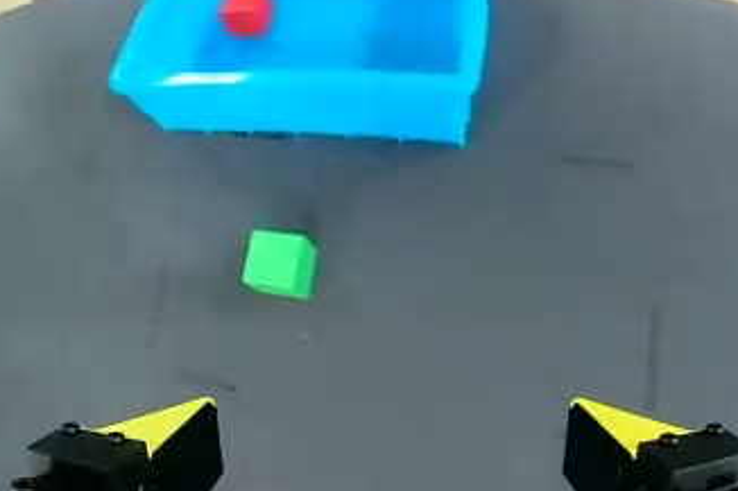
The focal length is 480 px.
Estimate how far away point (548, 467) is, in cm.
23.1
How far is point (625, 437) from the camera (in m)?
0.086
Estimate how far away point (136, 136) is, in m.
0.319
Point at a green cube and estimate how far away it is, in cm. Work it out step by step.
Position in the image: (279, 265)
Endpoints: (274, 296), (285, 231)
Span in pixels = sqrt((285 - 274)**2 + (296 - 231)**2) = 66 px
Actual span ~ 3.5 cm
Depth = focal length * actual span / span in pixels = 480 * 3.5 / 66 = 25.5 cm
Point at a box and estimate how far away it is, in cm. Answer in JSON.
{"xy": [302, 107], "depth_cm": 26.3}
